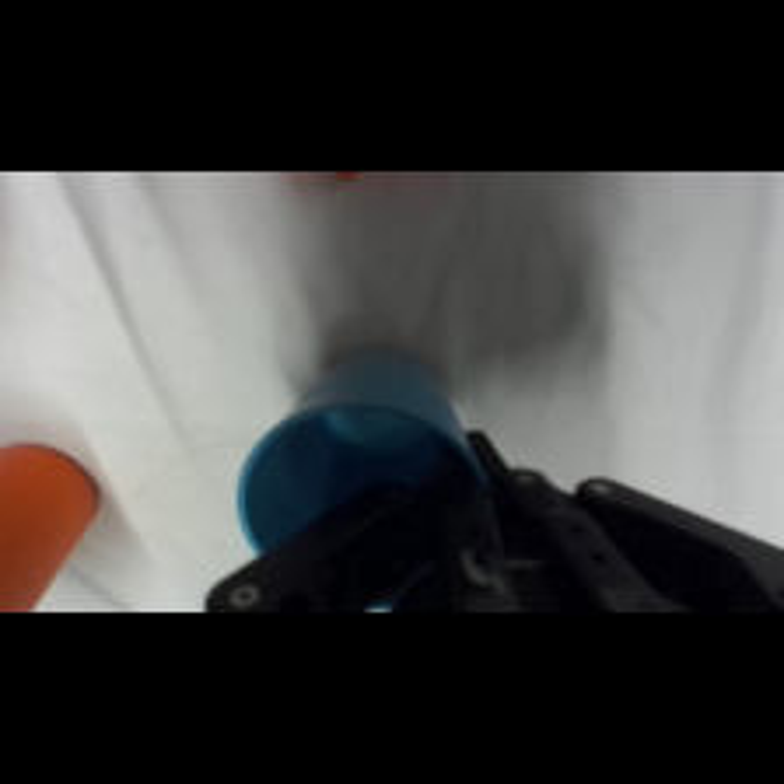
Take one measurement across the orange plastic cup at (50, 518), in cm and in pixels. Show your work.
Real size ≈ 6.3 cm
Opposite edges: (50, 449), (50, 582)
Apparent size = 582 - 449 = 133 px
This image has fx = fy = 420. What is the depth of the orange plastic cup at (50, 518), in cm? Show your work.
Distance = focal length * real size / apparent size = 420 * 6.3 / 133 = 19.9 cm
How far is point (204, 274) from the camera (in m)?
0.182
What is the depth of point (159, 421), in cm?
20.8
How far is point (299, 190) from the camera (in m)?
0.170
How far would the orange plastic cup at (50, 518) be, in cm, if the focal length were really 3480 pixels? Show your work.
Distance = focal length * real size / apparent size = 3480 * 6.3 / 133 = 164.8 cm
